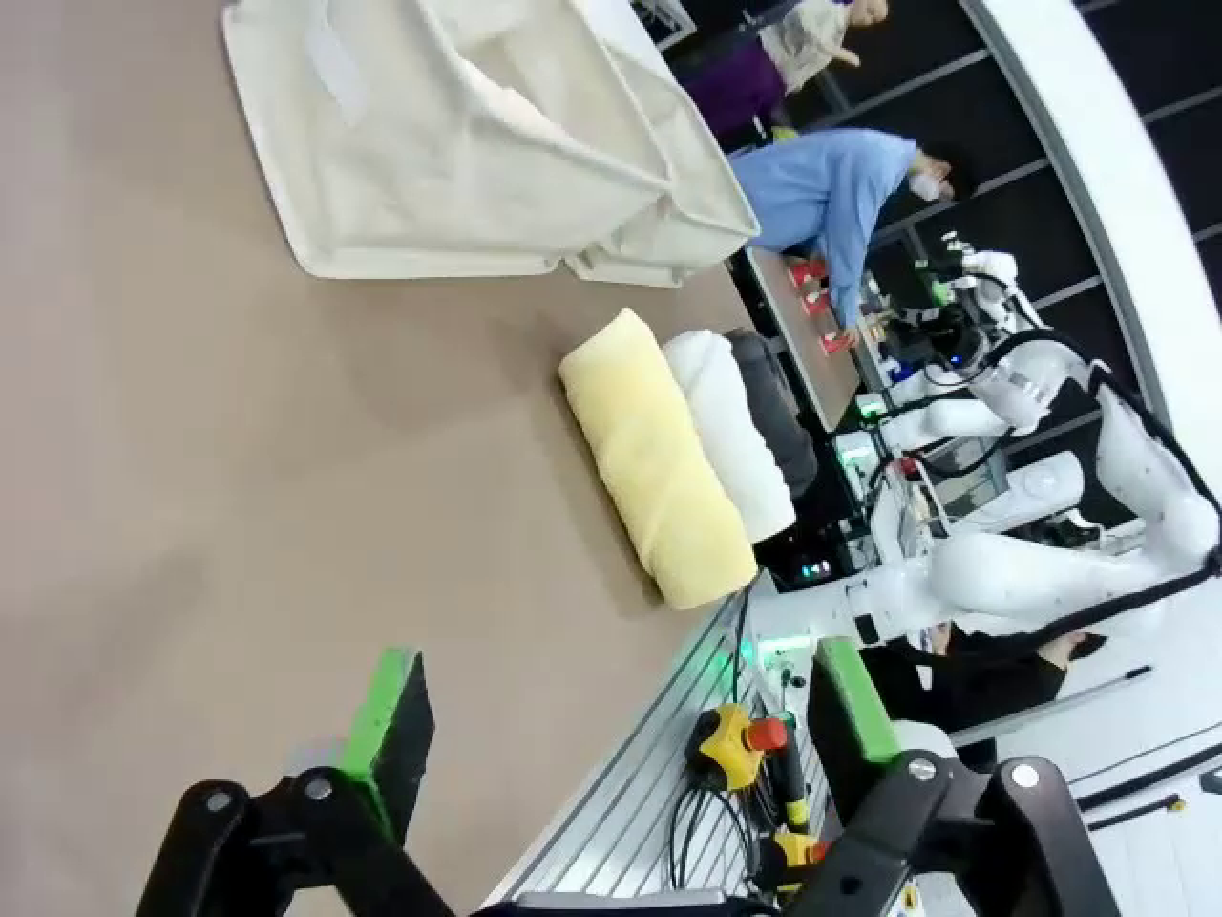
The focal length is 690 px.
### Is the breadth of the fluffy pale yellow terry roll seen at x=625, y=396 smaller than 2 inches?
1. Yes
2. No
2

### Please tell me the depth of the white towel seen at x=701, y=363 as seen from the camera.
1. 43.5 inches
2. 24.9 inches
2

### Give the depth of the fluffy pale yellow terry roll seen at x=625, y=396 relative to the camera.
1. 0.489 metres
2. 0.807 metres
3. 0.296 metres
1

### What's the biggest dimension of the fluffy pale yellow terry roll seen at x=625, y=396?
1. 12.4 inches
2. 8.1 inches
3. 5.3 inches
2

